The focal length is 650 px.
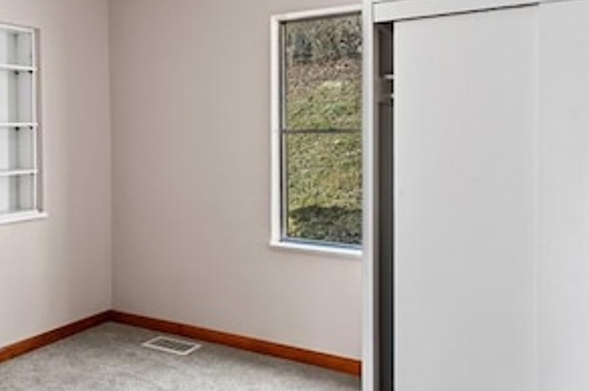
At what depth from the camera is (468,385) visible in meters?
2.79

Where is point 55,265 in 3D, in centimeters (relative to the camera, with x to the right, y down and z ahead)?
(-154, 44, 405)

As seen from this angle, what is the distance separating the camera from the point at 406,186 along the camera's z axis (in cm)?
285

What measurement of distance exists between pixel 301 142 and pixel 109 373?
5.59 feet

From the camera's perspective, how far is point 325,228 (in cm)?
383

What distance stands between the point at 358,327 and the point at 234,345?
83 cm

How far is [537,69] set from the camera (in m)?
2.55

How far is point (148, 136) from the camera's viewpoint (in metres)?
4.26

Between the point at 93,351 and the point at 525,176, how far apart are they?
267cm

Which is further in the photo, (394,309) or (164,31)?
(164,31)

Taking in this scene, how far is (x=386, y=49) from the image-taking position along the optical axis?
298 cm

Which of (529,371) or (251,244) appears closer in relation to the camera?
(529,371)

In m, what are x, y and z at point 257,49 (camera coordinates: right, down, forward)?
(-0.23, -0.88, 3.80)

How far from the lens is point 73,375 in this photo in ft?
11.5

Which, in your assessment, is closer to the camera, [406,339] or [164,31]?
[406,339]

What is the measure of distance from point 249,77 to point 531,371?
7.13ft

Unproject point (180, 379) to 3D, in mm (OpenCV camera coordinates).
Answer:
(-627, 987, 3512)

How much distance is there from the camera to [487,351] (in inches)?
108

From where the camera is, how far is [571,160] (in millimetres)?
2512

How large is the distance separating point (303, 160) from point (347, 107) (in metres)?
0.41

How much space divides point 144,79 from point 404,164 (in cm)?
212
